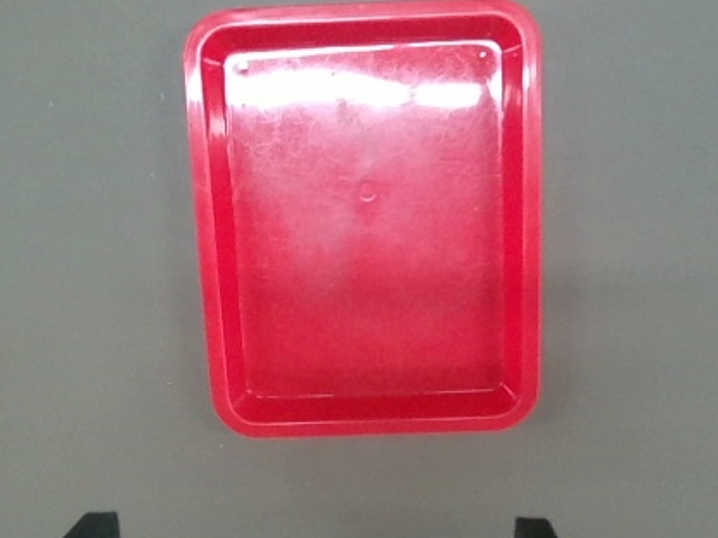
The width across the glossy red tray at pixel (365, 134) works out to 10.3 in.
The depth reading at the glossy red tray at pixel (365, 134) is 20.9 in.
